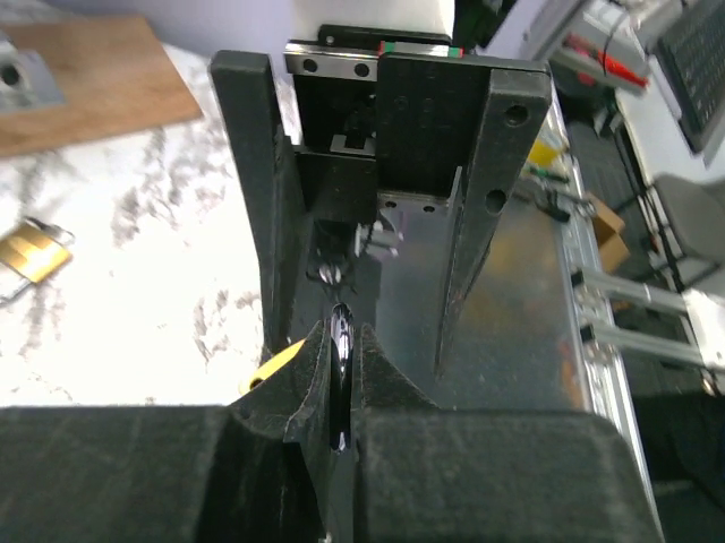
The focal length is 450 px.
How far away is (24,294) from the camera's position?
496 millimetres

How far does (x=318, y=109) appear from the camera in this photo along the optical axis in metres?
0.19

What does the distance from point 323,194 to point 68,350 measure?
1.397 ft

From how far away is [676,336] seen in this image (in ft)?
2.86

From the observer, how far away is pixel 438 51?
0.15 m

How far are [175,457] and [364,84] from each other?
0.18 m

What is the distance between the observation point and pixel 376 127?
0.18m

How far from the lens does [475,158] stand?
0.527ft

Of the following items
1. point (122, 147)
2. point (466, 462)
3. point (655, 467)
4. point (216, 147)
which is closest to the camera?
point (466, 462)

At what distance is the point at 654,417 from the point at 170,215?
3.484 ft

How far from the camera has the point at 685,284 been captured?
206.0 cm

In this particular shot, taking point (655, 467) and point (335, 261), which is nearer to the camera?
point (335, 261)

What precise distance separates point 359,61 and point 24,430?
0.16m

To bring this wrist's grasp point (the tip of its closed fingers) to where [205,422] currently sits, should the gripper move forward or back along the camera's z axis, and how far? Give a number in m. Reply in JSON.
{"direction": "back", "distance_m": 0.115}

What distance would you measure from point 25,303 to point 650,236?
266.4 centimetres

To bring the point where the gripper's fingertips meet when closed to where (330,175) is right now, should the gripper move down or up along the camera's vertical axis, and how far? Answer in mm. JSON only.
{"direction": "up", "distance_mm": 66}

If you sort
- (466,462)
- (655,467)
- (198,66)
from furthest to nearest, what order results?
(655,467)
(198,66)
(466,462)

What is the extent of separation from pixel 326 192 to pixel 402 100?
6.7 cm

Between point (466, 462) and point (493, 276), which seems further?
point (493, 276)

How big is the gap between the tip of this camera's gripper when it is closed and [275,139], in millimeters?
79

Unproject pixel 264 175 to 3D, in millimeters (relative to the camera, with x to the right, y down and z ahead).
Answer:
(-40, -40, 174)

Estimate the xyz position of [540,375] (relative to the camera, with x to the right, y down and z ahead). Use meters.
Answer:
(0.280, 0.157, 0.705)

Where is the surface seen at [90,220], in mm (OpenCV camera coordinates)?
(-351, -73, 560)

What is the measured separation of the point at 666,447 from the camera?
93.7 centimetres

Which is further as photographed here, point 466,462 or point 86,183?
point 86,183

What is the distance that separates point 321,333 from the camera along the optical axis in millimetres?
131

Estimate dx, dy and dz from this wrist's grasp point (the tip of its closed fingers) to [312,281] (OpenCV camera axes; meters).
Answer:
(-0.070, -0.013, 0.485)
